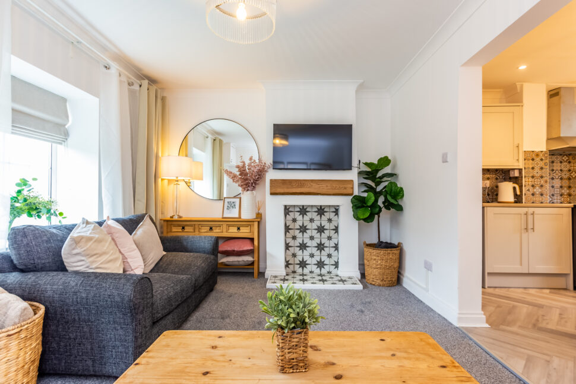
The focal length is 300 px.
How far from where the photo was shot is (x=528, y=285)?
3291mm

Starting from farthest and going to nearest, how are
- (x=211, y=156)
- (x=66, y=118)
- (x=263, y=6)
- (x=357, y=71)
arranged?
1. (x=211, y=156)
2. (x=357, y=71)
3. (x=66, y=118)
4. (x=263, y=6)

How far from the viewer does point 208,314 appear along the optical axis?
250cm

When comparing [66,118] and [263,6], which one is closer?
[263,6]

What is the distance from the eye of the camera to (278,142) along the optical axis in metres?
3.68

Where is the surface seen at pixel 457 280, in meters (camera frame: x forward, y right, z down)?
(2.33, 1.34, 0.70)

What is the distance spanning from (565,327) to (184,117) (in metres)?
4.48

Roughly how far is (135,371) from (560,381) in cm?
212

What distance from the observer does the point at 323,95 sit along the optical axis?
3.72m

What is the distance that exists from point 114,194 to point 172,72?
1552 millimetres

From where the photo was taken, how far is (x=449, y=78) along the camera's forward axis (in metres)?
2.46

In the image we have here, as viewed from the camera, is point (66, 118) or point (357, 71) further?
point (357, 71)

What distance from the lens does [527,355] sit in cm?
187

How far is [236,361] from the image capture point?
1095mm

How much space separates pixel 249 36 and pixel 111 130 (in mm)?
1661

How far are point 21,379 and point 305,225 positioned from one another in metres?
2.94

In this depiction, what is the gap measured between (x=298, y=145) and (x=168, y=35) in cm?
178

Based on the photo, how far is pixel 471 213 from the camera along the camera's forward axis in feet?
7.61

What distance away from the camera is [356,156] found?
379cm

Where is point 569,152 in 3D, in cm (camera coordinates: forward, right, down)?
(379, 361, -50)

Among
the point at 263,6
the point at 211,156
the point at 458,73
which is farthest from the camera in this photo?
the point at 211,156

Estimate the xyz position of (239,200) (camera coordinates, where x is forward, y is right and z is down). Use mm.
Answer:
(3912, -641, 118)
